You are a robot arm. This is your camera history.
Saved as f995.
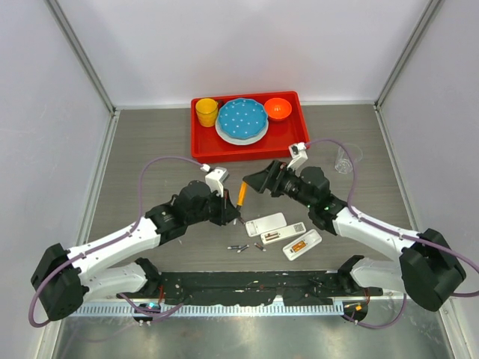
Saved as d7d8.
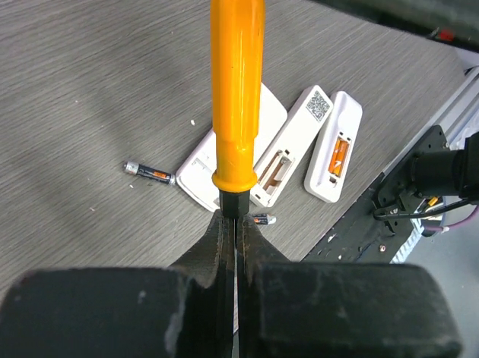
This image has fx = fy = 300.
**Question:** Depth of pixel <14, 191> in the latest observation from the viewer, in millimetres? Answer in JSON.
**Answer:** {"estimate_mm": 209}

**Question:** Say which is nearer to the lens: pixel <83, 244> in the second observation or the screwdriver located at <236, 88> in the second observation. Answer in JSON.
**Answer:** {"estimate": "screwdriver located at <236, 88> in the second observation"}

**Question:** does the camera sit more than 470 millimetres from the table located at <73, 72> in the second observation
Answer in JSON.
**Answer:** {"estimate": false}

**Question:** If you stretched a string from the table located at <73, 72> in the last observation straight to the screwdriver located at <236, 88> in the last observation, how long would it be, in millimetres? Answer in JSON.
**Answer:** {"estimate_mm": 191}

